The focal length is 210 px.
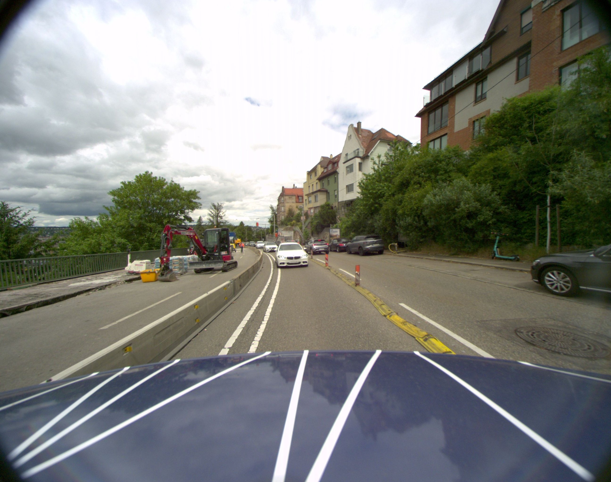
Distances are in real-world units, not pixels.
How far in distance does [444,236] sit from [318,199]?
1626 inches

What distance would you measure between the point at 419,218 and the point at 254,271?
12.2 m

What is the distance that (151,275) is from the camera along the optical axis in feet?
30.4

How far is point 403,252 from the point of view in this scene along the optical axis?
1641cm

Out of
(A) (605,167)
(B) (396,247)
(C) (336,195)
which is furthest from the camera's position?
(C) (336,195)

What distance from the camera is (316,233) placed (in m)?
43.4

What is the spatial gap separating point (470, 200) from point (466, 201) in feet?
1.04

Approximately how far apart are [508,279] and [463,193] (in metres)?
5.40

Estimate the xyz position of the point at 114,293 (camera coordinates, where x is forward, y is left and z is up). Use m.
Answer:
(8.11, 7.27, -1.88)

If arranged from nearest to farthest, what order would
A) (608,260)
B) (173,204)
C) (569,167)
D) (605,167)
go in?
(608,260) → (605,167) → (569,167) → (173,204)

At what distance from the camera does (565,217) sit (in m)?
8.02

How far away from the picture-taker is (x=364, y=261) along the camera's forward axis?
14.4 metres

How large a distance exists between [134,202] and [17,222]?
29.8 feet

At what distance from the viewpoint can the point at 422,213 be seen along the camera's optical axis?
50.3 ft

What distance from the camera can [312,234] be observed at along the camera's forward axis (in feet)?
154

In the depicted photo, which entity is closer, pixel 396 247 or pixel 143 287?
pixel 143 287

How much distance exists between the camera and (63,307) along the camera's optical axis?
20.8 ft

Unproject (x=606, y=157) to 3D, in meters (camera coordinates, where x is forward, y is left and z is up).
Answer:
(6.64, -9.28, 2.65)

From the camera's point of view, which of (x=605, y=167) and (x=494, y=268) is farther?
(x=494, y=268)

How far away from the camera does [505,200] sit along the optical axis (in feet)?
33.2

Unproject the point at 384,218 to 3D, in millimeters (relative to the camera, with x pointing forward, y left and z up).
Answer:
(17628, -6415, 1997)

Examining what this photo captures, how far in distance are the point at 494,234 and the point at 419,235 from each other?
5066mm

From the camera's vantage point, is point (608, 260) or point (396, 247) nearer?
point (608, 260)
